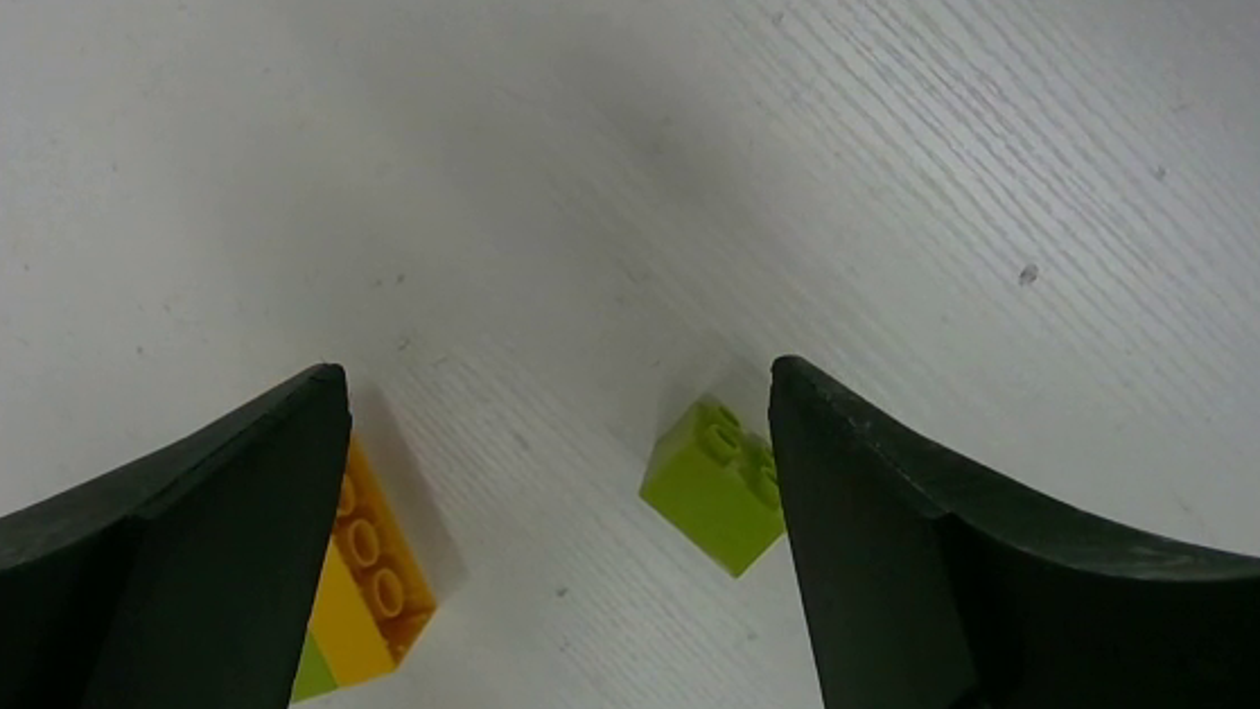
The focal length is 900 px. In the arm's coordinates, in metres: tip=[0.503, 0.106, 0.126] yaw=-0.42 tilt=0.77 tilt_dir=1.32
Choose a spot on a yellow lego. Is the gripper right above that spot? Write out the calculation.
Yellow lego: pixel (371, 601)
Where the gripper would land: (627, 293)
Error right in the image: about -0.068 m
Error up in the image: about -0.083 m
Image right, in the arm's axes = (cos(yaw), sin(yaw)) = (cos(-0.42), sin(-0.42)) = (0.913, -0.408)
Image up, in the arm's axes = (-sin(yaw), cos(yaw)) = (0.408, 0.913)
Move = error right * image right + error up * image up = -0.068 * (0.913, -0.408) + (-0.083) * (0.408, 0.913) = (-0.096, -0.048) m
Target = tip + move = (0.503, 0.106) + (-0.096, -0.048) = (0.407, 0.058) m
Distance to move = sqrt((-0.096)^2 + (-0.048)^2) = 0.107 m
Lined up (within 0.02 m)? 0.107 >= 0.02, so no
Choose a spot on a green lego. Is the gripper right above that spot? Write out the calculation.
Green lego: pixel (712, 484)
Where the gripper would land: (627, 293)
Error right in the image: about 0.025 m
Error up in the image: about -0.040 m
Image right, in the arm's axes = (cos(yaw), sin(yaw)) = (cos(-0.42), sin(-0.42)) = (0.913, -0.408)
Image up, in the arm's axes = (-sin(yaw), cos(yaw)) = (0.408, 0.913)
Move = error right * image right + error up * image up = 0.025 * (0.913, -0.408) + (-0.040) * (0.408, 0.913) = (0.007, -0.047) m
Target = tip + move = (0.503, 0.106) + (0.007, -0.047) = (0.510, 0.059) m
Distance to move = sqrt(0.007^2 + (-0.047)^2) = 0.048 m
Lined up (within 0.02 m)? 0.048 >= 0.02, so no
